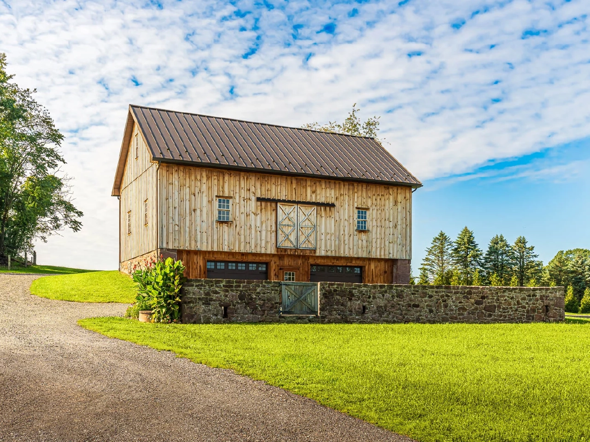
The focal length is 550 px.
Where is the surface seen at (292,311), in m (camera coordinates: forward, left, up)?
(18.44, 0.10, -3.02)

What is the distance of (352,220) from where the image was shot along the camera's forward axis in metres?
26.3

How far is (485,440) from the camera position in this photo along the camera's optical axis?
6.44m

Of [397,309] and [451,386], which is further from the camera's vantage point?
[397,309]

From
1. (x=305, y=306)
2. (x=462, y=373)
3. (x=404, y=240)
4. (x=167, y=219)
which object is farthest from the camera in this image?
(x=404, y=240)

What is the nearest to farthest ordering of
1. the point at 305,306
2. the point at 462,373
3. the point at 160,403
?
the point at 160,403
the point at 462,373
the point at 305,306

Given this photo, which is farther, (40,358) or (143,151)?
(143,151)

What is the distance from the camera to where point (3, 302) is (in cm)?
2156

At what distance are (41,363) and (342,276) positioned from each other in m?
17.9

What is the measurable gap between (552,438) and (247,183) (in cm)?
1927

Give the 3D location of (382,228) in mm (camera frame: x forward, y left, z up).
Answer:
(26797, -4251, -368)

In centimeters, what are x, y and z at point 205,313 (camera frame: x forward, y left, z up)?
(1711, 277, -286)

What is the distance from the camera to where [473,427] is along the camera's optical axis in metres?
6.84

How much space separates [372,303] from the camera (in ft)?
64.1

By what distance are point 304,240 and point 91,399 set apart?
18.1 meters

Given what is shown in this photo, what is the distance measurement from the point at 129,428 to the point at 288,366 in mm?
3946

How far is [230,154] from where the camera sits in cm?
2502

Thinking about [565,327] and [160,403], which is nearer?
[160,403]

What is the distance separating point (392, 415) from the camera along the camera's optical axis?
283 inches

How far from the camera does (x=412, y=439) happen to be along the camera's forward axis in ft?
21.1

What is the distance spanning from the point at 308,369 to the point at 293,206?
626 inches

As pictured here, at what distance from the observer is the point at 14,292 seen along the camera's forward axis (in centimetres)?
2455

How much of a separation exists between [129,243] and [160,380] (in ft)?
69.6
